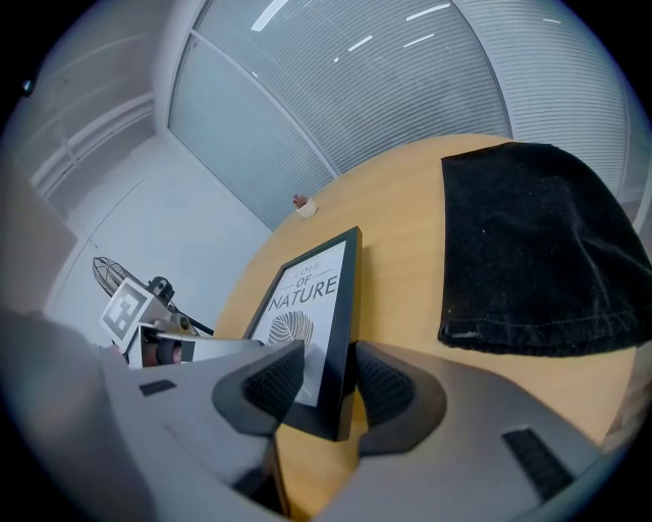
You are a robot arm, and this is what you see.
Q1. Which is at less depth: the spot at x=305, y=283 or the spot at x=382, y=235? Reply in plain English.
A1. The closer one is the spot at x=305, y=283.

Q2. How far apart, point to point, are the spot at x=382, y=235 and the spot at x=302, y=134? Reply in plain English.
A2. Somewhere around 99.4 cm.

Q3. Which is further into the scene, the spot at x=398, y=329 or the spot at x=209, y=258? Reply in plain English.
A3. I'd go with the spot at x=209, y=258.

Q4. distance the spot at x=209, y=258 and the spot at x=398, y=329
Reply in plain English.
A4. Roughly 174.6 cm in a straight line.

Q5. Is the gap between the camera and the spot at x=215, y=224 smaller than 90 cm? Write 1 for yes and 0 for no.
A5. 0

